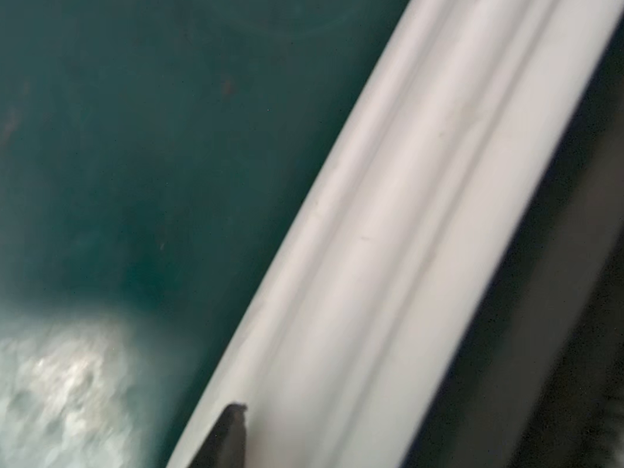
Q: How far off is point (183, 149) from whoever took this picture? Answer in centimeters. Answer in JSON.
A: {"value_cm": 11.3}
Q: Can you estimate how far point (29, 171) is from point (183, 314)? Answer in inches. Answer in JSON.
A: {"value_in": 2.2}
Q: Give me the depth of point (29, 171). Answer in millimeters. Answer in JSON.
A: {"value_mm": 97}
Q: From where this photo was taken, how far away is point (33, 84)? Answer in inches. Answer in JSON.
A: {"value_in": 3.7}
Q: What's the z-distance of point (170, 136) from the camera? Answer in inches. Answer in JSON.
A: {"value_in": 4.3}
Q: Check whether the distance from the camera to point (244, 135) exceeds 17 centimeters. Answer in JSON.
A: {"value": false}
